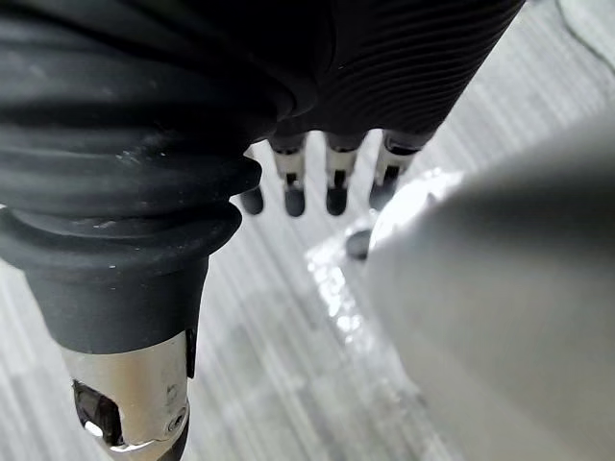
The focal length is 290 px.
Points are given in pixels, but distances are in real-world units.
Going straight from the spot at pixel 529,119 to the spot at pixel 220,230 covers 67.6 cm.
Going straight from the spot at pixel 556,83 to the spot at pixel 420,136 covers 66.1 cm.
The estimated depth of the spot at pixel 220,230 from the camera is 6.5 cm.
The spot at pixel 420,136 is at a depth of 10.7 cm.
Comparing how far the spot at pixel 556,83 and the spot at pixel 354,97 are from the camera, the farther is the spot at pixel 556,83.
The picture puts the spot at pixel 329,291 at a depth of 57.5 cm.
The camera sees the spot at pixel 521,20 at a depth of 55.4 cm.
